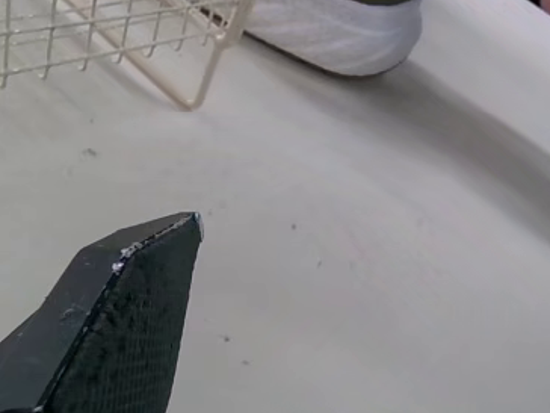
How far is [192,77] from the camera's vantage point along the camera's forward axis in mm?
246

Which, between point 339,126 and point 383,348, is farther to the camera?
point 339,126

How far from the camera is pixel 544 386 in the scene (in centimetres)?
20.0

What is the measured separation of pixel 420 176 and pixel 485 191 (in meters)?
0.04

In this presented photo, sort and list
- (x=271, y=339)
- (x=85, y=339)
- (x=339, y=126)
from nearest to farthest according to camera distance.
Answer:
(x=85, y=339)
(x=271, y=339)
(x=339, y=126)

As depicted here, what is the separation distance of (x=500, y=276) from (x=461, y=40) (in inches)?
8.92

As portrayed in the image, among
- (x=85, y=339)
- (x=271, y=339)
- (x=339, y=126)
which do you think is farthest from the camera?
(x=339, y=126)

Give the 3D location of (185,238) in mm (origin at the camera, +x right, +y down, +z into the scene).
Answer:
(-14, 5, 95)

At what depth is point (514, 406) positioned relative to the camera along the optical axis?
18.9cm

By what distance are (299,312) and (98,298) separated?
0.12 m

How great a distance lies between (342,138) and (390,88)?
0.06m

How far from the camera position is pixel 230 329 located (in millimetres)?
170

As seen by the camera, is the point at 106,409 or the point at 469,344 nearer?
the point at 106,409

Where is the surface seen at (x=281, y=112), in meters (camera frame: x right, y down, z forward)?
(0.003, -0.040, 0.255)

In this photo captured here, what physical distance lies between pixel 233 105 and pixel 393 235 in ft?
0.27

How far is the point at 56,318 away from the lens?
0.228ft

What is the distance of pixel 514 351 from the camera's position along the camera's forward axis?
0.21 metres

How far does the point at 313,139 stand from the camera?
9.89 inches

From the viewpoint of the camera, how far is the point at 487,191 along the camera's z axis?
0.28 metres

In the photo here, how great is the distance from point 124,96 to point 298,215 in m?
0.08

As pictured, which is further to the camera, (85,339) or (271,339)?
(271,339)

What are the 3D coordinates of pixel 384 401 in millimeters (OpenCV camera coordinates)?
(32, 57, 172)

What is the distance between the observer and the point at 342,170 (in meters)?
0.24
